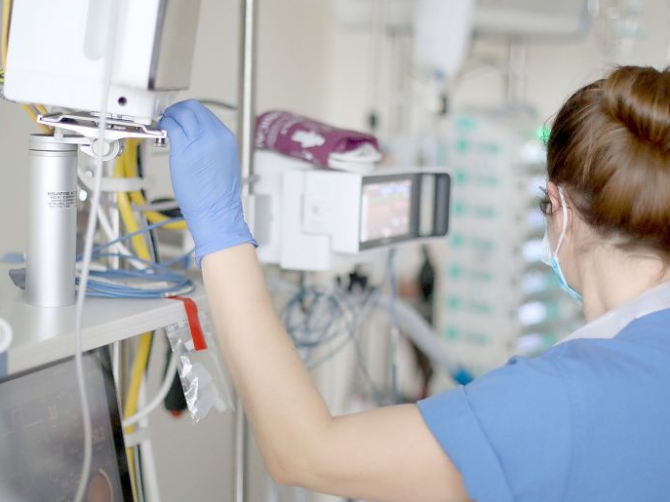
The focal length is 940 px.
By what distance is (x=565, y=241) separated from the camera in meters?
1.25

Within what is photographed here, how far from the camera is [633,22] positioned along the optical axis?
315cm

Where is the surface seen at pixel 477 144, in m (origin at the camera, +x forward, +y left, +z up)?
(2.86, -0.43, 0.32)

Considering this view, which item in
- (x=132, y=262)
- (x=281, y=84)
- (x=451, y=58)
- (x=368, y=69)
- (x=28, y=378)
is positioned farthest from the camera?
(x=368, y=69)

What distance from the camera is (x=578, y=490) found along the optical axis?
1046 mm

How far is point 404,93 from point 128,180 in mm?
1937

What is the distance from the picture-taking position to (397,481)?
1038mm

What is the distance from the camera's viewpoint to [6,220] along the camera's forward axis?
5.76ft

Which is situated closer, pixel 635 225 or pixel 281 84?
pixel 635 225

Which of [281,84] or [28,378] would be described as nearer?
[28,378]

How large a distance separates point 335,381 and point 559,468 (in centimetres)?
224

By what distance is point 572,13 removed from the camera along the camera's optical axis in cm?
288

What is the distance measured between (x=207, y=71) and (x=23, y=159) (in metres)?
0.74

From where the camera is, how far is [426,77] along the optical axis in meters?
2.63

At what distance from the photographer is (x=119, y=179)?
1.34 meters

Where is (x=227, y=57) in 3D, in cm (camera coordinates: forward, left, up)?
(253, 29, 52)

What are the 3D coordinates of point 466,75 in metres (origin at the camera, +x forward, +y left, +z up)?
(3.65, -0.51, 0.68)

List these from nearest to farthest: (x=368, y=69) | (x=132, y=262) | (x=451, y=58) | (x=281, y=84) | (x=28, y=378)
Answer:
(x=28, y=378)
(x=132, y=262)
(x=451, y=58)
(x=281, y=84)
(x=368, y=69)

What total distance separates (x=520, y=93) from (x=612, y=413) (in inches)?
103

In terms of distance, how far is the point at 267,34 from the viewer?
9.45 ft

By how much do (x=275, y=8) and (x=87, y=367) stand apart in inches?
79.5

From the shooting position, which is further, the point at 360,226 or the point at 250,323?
the point at 360,226

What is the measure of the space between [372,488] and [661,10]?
2967 millimetres
